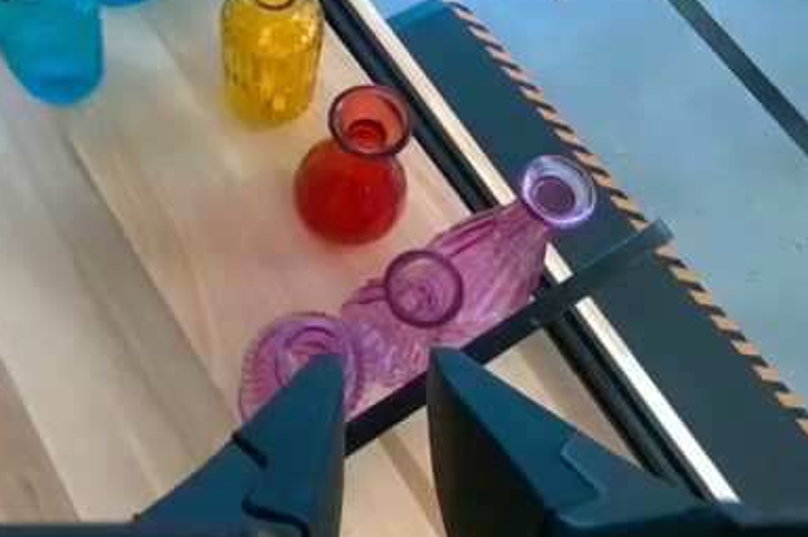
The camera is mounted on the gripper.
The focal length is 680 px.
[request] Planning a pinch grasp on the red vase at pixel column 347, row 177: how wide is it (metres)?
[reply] 0.057
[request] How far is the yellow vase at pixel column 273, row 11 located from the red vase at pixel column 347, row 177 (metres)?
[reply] 0.100
